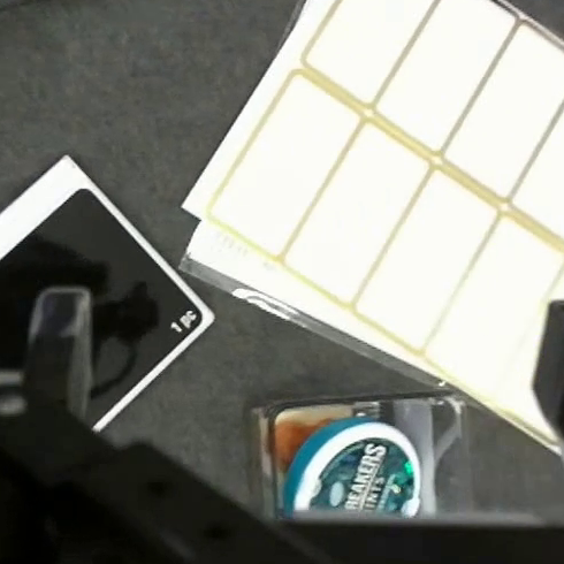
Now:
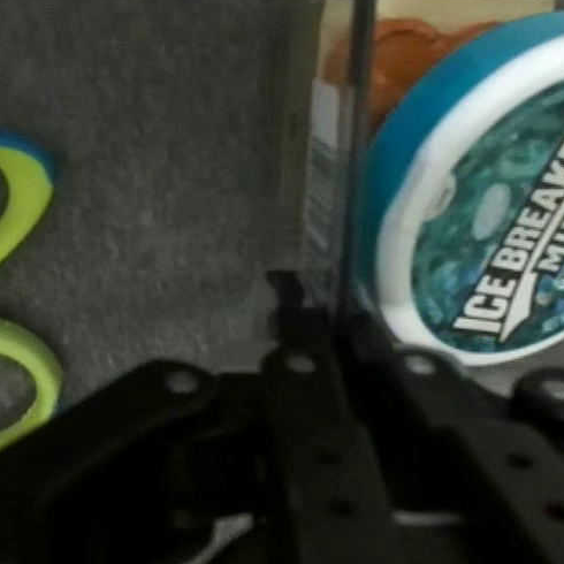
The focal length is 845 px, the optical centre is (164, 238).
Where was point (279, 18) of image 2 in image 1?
[251, 414]
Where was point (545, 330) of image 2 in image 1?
hidden
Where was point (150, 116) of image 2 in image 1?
[205, 466]
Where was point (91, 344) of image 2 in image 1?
out of view
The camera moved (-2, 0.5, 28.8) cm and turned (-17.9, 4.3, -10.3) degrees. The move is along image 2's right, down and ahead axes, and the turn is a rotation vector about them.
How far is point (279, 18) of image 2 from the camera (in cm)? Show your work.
Match in image 1: (251, 414)
Lens distortion: small
Without the rotation = (251, 414) rotated by (17.9, -4.3, 10.3) degrees = (178, 155)
Disparity in y = 155 - 18 = 137 px
Pixels from centre = 155 - 238 = -83 px
Depth = (focal length * move down - pixels from centre * move ahead) / disparity = (845 * 0.5 - (-83) * 28.8) / 137 = (422.5 - (-2390.4)) / 137 = 2812.9 / 137 = 20.5 cm
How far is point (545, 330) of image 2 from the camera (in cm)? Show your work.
Match in image 1: hidden, so can't triangulate
Depth: about 18.4 cm
